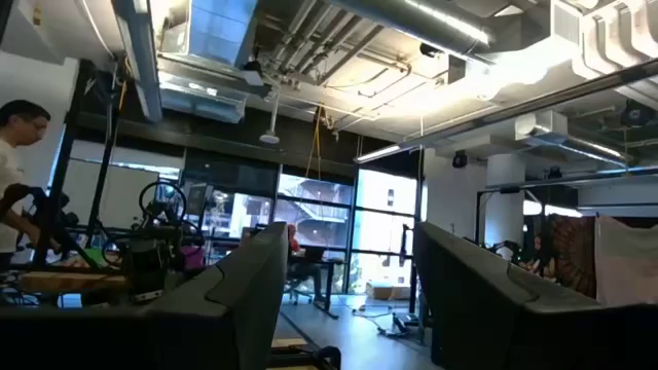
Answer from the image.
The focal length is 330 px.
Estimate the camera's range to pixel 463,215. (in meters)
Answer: 4.94 metres or so.
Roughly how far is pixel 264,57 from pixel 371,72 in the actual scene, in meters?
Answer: Best guess: 1.12 metres.
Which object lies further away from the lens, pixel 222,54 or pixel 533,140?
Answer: Probably pixel 533,140.
